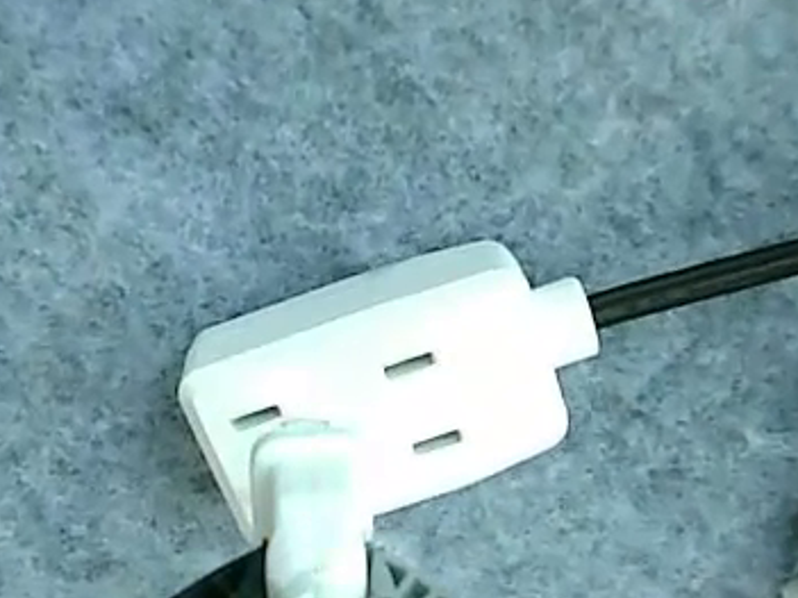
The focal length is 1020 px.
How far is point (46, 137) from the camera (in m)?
0.140
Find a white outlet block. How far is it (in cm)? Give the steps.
Position in the image: (394, 385)
Edge pixels: (358, 276), (432, 496)
Apparent size = √((432 − 358)² + (496 − 276)²) = 232 px
Physical size ≈ 3.3 cm
Depth = focal length × physical size ÷ apparent size = 1020 × 3.3 ÷ 232 = 14.5 cm
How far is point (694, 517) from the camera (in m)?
0.170
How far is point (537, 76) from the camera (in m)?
0.140
